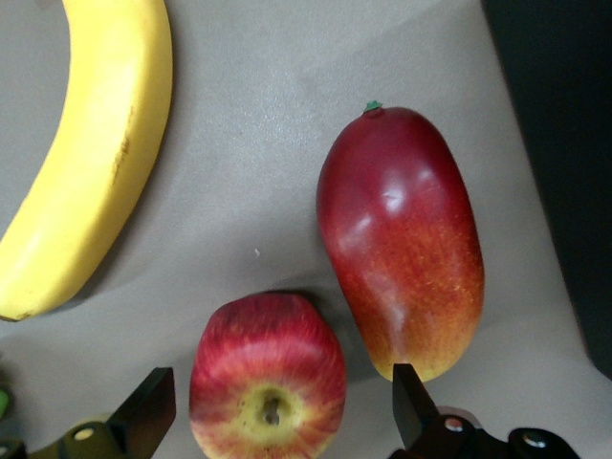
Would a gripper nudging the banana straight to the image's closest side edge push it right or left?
Left.
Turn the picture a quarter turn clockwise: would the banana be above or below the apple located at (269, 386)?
Above.
